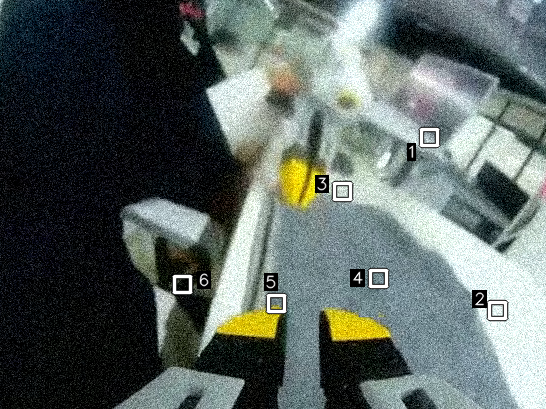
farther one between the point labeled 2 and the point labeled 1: The point labeled 1
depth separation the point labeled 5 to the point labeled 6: 8.1 inches
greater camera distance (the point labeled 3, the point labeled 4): The point labeled 3
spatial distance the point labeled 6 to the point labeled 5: 10.3 inches
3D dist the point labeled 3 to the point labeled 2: 15.7 inches
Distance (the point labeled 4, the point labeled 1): 17.3 inches
